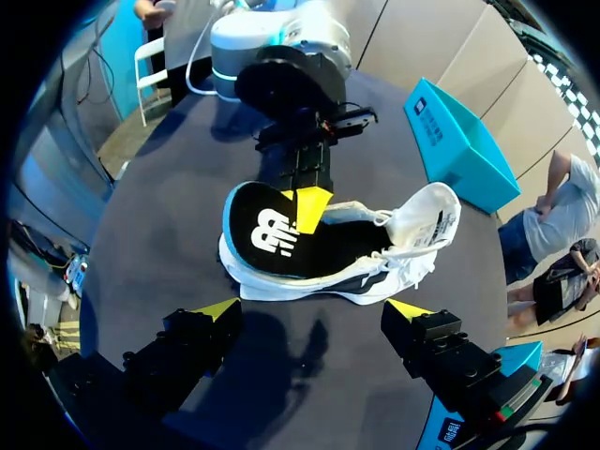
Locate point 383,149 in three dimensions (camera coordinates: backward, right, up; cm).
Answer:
(-39.6, 15.8, 18.2)

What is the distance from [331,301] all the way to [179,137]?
1.336 feet

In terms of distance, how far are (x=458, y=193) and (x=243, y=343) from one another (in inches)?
21.38

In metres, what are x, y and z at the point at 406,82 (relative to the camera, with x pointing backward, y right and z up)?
(-1.186, 0.792, 1.265)

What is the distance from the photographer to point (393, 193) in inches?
13.67

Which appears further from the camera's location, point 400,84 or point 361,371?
point 400,84

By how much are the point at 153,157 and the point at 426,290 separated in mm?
554

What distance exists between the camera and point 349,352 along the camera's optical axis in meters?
0.223

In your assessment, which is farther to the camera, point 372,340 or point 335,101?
point 372,340

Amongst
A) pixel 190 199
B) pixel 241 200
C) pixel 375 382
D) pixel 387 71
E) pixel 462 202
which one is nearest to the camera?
pixel 241 200

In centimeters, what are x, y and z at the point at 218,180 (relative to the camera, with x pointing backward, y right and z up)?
(-27.9, -14.9, 7.9)

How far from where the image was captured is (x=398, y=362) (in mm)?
227

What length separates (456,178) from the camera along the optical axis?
353 millimetres

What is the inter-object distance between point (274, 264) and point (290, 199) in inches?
2.03

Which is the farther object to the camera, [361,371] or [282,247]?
[361,371]

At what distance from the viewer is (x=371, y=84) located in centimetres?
56.5

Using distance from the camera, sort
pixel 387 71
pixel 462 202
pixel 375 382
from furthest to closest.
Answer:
pixel 387 71 → pixel 462 202 → pixel 375 382

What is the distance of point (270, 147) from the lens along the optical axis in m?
0.196

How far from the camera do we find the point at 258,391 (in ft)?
0.587

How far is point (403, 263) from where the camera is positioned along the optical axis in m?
0.213

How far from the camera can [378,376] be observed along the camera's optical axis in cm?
21.4

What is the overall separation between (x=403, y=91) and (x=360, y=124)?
78.8 cm

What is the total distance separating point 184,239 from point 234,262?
0.142 m
